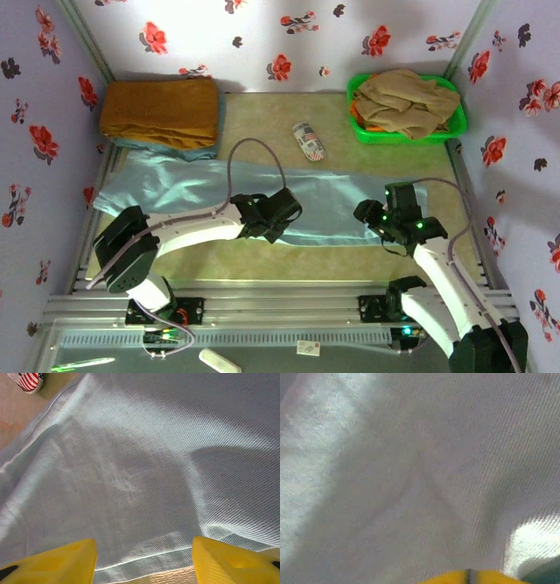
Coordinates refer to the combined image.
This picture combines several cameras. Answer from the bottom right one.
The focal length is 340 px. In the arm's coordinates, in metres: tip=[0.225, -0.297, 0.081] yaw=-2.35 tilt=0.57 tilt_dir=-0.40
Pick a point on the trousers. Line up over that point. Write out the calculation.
Trousers: at (452, 409)
Where the gripper would land: (503, 529)
Gap right in the picture ≈ -0.025 m
Gap up in the picture ≈ 0.055 m
Picture right, in the arm's axes = (cos(yaw), sin(yaw)) = (cos(-2.35), sin(-2.35)) = (-0.703, -0.711)
Picture up, in the arm's axes = (-sin(yaw), cos(yaw)) = (0.711, -0.703)
Move = gap right * picture right + gap up * picture up = -0.025 * (-0.703, -0.711) + 0.055 * (0.711, -0.703) = (0.057, -0.021) m
New position = tip + move = (0.225, -0.297) + (0.057, -0.021) = (0.282, -0.318) m
Length of the move = sqrt(0.057^2 + (-0.021)^2) = 0.061 m
Lined up before the move (within 0.02 m)? 0.061 >= 0.02, so no
